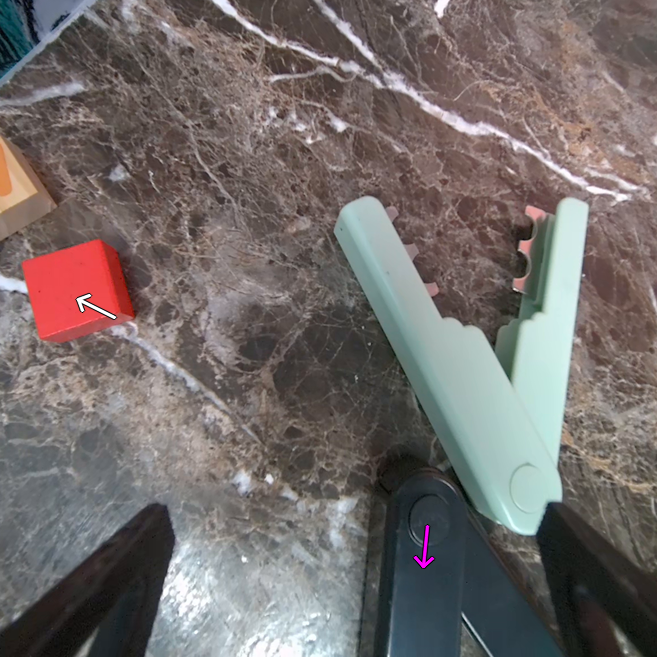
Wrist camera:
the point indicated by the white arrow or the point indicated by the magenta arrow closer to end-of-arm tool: The point indicated by the magenta arrow.
